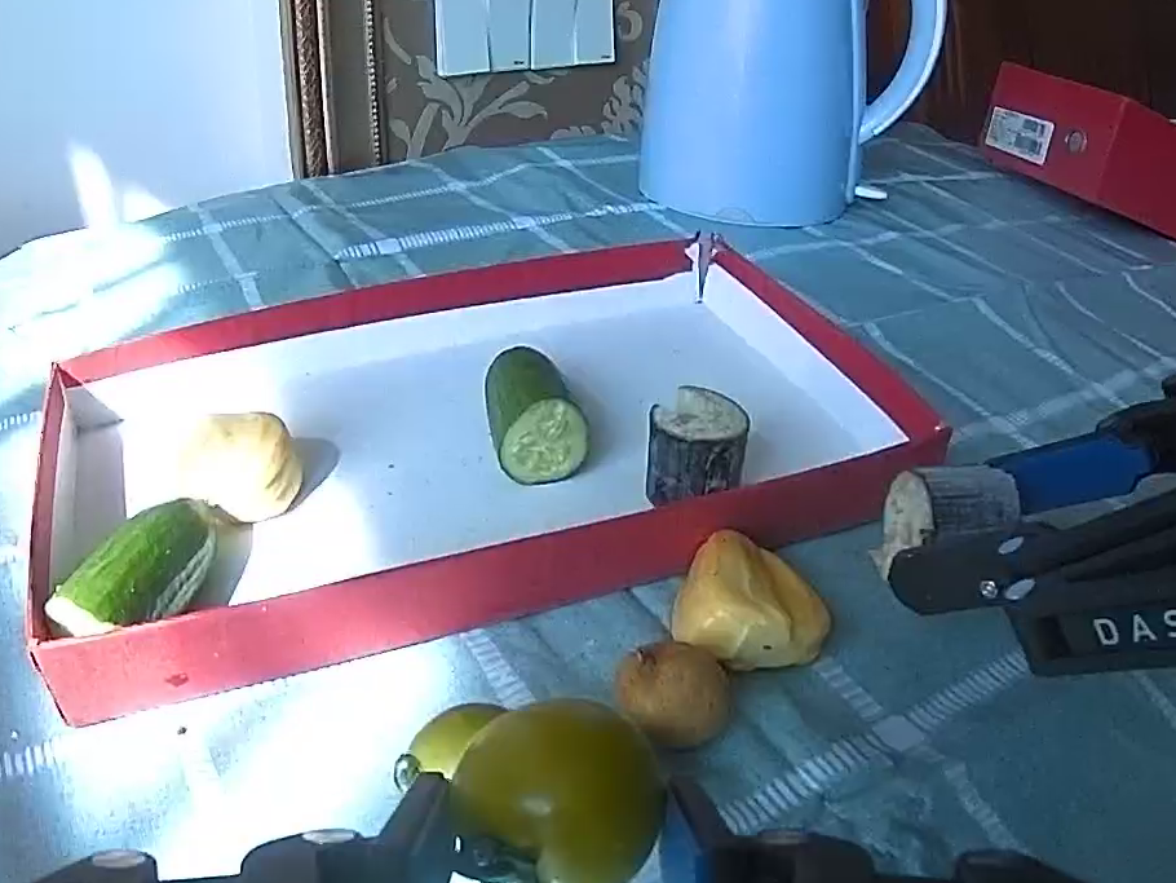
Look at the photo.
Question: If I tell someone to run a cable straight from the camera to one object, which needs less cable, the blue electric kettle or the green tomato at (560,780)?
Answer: The green tomato.

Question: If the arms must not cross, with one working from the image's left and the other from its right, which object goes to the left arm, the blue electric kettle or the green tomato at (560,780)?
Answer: The green tomato.

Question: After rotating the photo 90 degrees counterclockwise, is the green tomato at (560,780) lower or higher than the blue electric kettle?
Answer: Lower.

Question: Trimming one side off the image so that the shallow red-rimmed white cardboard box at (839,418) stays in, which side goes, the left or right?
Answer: Left.

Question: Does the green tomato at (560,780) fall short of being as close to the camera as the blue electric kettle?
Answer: No.

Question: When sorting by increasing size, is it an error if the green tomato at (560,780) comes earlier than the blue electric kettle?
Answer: No.

